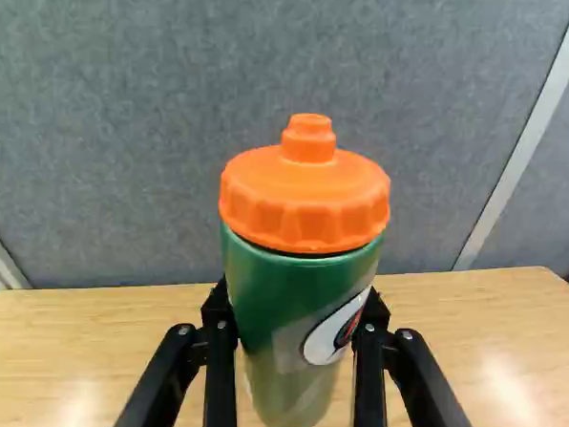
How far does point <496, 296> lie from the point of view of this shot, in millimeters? 376 millimeters
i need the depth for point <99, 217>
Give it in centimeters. 35.6 centimeters
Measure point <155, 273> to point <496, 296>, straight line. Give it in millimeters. 622 millimeters
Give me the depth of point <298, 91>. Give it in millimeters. 296 millimeters
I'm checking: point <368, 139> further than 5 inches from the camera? yes
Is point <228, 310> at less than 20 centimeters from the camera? yes
